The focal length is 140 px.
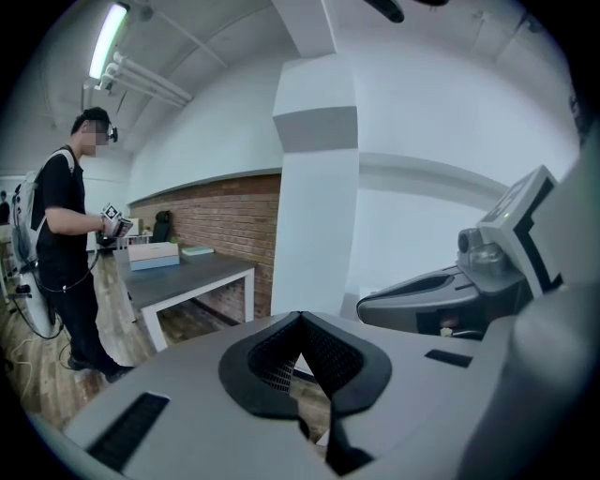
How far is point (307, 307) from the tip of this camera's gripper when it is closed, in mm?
723

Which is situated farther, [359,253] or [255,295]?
[255,295]

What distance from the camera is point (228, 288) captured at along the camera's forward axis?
1227 millimetres

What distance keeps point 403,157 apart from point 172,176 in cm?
218.1

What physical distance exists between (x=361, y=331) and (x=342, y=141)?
30.86 inches

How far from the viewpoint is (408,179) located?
692 mm

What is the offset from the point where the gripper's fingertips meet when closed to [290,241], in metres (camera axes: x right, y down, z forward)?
(-0.052, -0.052, 0.656)

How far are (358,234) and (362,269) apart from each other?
21.5 centimetres

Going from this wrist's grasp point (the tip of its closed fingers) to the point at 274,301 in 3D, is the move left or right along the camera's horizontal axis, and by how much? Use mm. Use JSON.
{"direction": "left", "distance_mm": 156}

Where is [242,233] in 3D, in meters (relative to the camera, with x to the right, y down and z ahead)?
(-0.459, -0.059, 1.120)

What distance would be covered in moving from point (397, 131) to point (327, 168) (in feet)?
1.487

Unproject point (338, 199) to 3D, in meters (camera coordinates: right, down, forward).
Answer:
(0.198, -0.204, 0.661)

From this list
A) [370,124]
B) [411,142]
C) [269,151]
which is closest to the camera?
[411,142]

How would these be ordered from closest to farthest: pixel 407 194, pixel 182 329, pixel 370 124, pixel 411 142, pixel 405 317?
1. pixel 405 317
2. pixel 411 142
3. pixel 370 124
4. pixel 407 194
5. pixel 182 329

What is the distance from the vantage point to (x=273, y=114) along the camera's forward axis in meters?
0.581

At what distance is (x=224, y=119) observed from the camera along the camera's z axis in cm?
96.2

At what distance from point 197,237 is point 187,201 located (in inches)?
18.85

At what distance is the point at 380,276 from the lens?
0.786 meters

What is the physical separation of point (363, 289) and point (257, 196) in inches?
38.08

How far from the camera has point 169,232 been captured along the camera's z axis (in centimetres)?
146.5

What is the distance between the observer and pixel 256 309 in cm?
113.1

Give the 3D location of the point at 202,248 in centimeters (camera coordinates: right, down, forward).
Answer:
(-87.9, 7.2, 116.8)

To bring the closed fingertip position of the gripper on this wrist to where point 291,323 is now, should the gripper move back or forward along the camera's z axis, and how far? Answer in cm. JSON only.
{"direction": "back", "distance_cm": 1.9}

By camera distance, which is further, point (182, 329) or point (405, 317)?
point (182, 329)

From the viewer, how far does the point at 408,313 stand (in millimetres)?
79

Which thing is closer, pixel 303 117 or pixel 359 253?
pixel 303 117

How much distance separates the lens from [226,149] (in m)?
0.961
